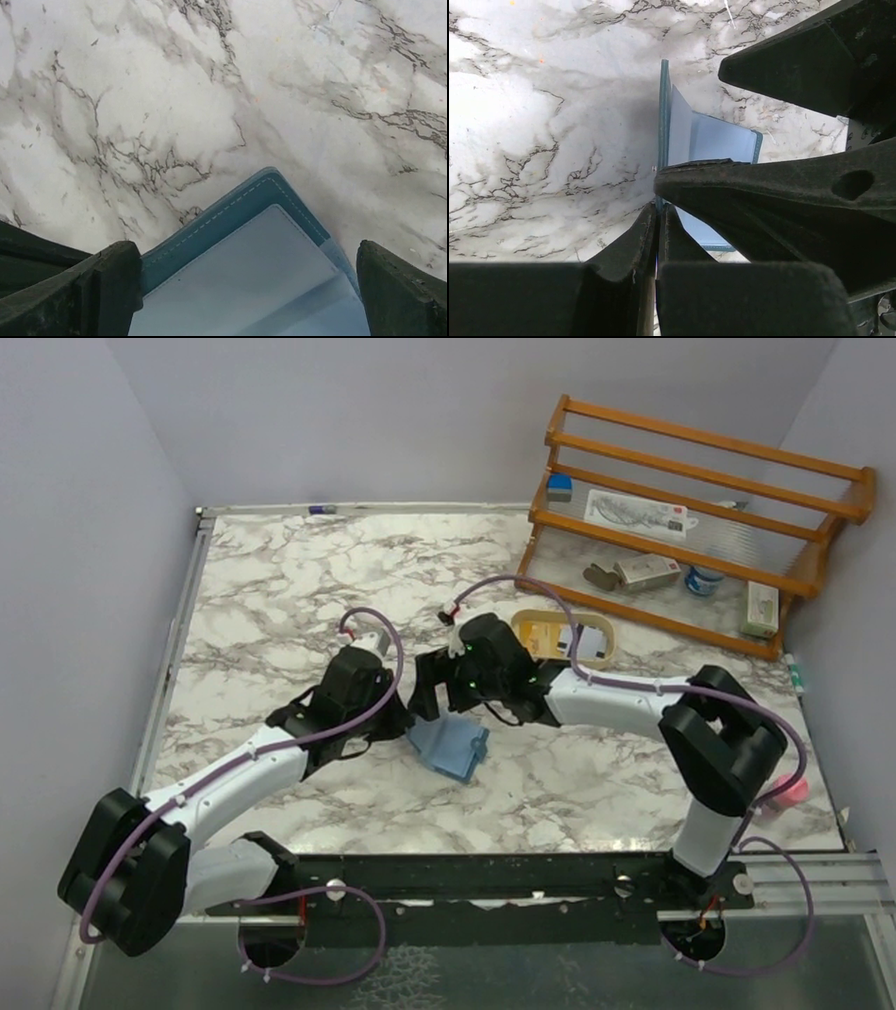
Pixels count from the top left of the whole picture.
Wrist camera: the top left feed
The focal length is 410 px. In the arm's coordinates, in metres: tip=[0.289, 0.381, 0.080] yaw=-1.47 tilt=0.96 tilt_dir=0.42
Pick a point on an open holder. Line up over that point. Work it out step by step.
Open holder: at (236, 281)
Going straight down, the gripper lands at: (259, 246)
Gap right in the picture ≈ -0.013 m
Gap up in the picture ≈ -0.015 m
Picture right, in the arm's axes = (cos(yaw), sin(yaw)) = (cos(-1.47), sin(-1.47)) = (0.101, -0.995)
Picture up, in the arm's axes = (-sin(yaw), cos(yaw)) = (0.995, 0.101)
Move = gap right * picture right + gap up * picture up = -0.013 * (0.101, -0.995) + (-0.015) * (0.995, 0.101) = (-0.016, 0.011) m
Goal = tip + move = (0.289, 0.381) + (-0.016, 0.011) = (0.273, 0.392) m
Length of the move = sqrt((-0.016)^2 + 0.011^2) = 0.019 m
Already lined up (within 0.02 m)? 0.019 < 0.02, so yes
